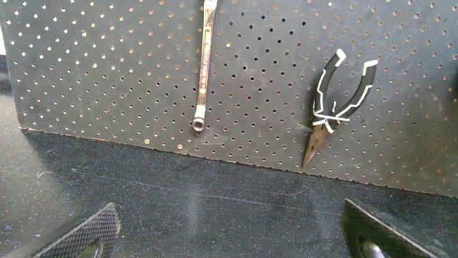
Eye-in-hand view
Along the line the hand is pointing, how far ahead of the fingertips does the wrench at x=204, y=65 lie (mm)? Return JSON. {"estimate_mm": 242}
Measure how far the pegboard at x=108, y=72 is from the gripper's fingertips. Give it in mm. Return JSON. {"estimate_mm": 306}
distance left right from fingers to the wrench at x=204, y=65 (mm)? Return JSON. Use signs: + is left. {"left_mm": 42}
